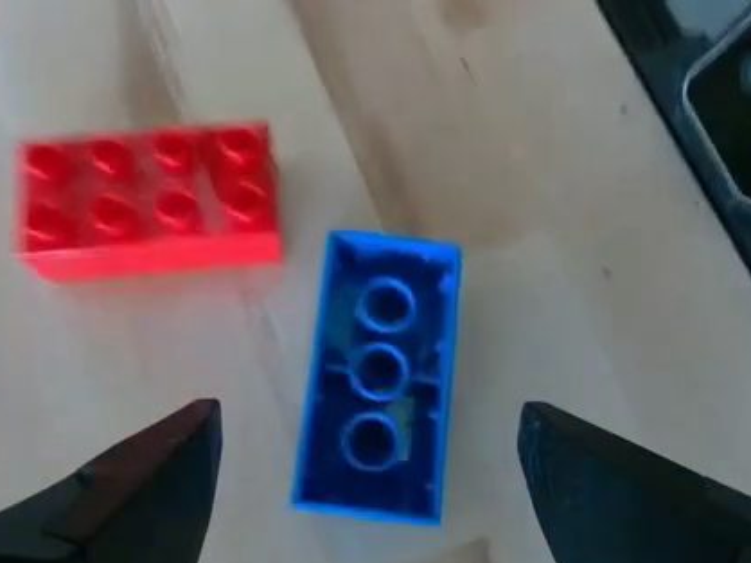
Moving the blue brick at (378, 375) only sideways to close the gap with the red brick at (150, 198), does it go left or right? left
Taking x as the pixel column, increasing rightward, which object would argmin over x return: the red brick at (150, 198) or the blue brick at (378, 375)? the red brick
